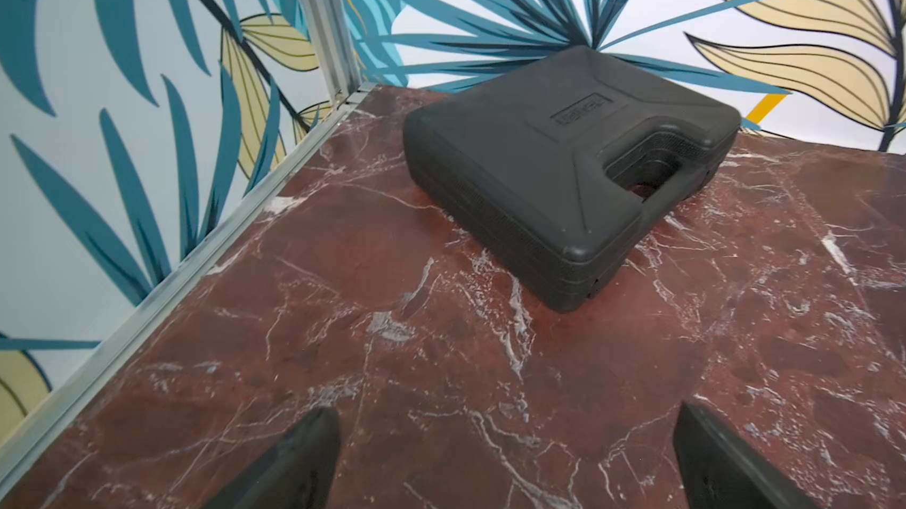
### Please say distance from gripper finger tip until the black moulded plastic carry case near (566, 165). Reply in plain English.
The separation between the fingertips and the black moulded plastic carry case near (566, 165) measures 177 mm.

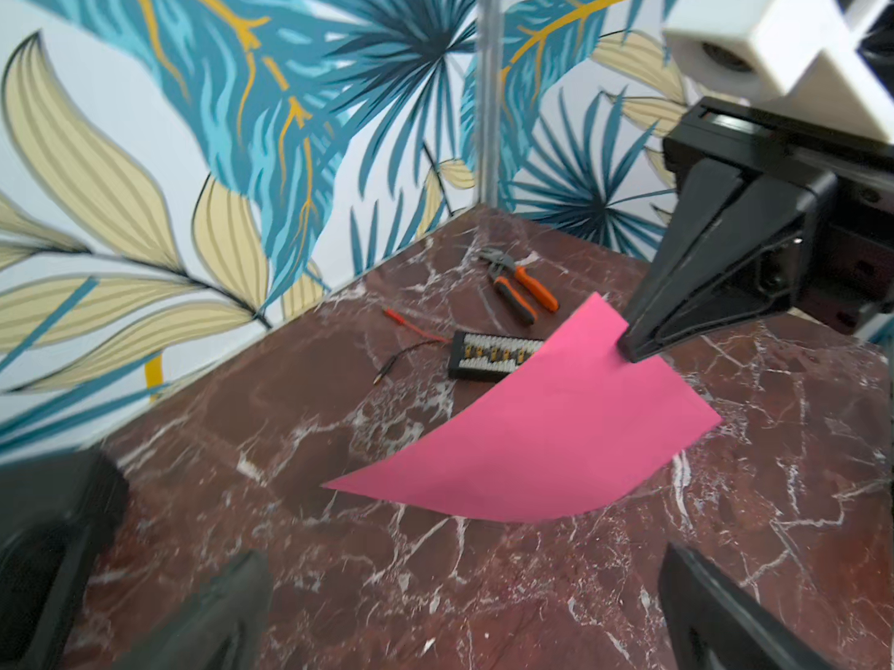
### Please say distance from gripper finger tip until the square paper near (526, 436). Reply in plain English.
The separation between the fingertips and the square paper near (526, 436) measures 119 mm.

